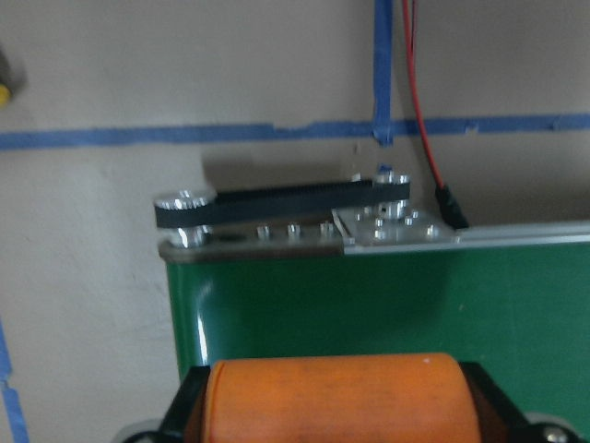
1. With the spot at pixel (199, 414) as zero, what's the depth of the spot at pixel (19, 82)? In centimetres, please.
The extra depth of the spot at pixel (19, 82) over the spot at pixel (199, 414) is 9.8 cm.
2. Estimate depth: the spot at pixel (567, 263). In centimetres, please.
The distance between the lens and the spot at pixel (567, 263) is 19.9 cm.
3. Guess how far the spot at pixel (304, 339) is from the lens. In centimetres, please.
Seen from the camera, the spot at pixel (304, 339) lies at a depth of 20.0 cm.
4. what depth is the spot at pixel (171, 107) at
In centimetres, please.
In camera coordinates, the spot at pixel (171, 107) has a depth of 23.6 cm.
